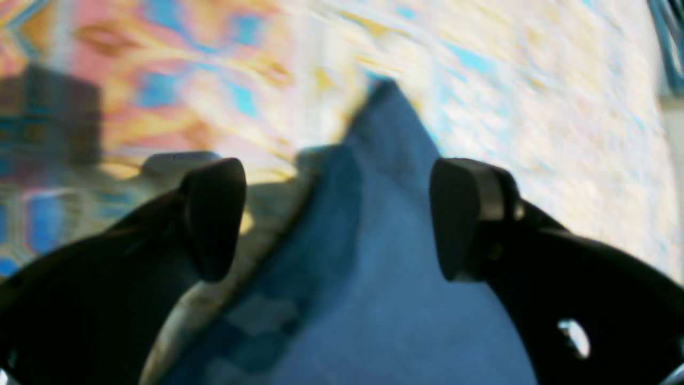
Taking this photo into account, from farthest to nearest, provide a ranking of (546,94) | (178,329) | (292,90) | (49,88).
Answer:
(546,94) → (292,90) → (178,329) → (49,88)

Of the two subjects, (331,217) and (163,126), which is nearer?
(163,126)

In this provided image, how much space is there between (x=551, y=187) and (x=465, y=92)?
0.14 m

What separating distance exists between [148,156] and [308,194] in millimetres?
71

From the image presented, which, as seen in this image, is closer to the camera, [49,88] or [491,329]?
[49,88]

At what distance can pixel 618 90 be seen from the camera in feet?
1.15

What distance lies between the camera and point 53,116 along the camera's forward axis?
0.334 ft

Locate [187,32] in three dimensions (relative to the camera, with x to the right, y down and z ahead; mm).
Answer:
(-68, -69, 123)

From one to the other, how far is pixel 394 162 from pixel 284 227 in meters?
0.08

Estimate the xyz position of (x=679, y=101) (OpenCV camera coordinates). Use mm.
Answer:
(495, -139, 420)

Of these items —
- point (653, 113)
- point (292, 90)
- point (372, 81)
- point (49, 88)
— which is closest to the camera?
point (49, 88)

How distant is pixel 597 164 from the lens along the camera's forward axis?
1.066ft

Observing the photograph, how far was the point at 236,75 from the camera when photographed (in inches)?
5.22

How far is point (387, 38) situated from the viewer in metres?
0.17

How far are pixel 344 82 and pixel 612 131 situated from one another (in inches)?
14.56

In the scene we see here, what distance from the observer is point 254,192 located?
13.7cm

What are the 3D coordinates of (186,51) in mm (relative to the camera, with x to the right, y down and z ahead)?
(-68, -61, 122)

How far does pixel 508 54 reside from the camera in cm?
23.6

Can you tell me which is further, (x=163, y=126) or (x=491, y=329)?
(x=491, y=329)

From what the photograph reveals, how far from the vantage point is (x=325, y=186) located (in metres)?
0.15

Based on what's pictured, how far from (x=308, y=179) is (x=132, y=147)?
0.07 metres

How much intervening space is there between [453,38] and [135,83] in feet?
0.63

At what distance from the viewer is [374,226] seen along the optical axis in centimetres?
17.1
